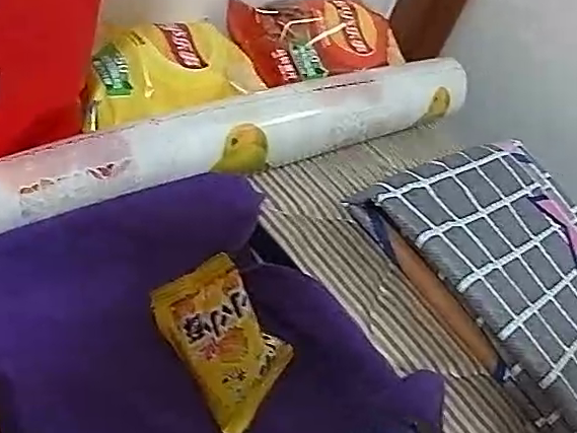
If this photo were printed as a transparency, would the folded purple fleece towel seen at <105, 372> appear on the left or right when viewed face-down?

right

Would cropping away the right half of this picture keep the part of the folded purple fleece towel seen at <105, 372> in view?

yes

